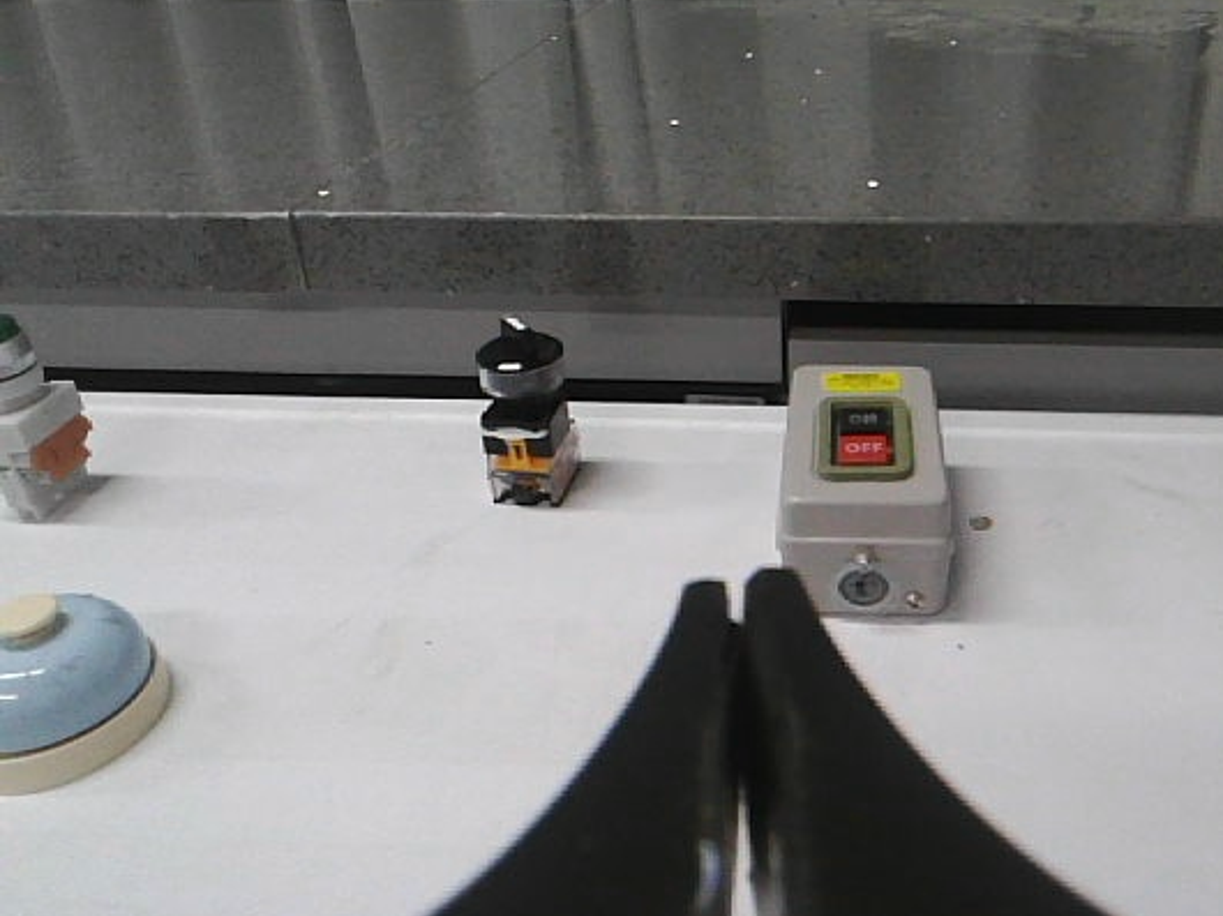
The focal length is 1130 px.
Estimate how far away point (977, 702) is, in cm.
35.9
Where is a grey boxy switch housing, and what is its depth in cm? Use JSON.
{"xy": [864, 483], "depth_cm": 38.3}
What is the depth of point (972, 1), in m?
1.002
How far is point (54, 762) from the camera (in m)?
0.337
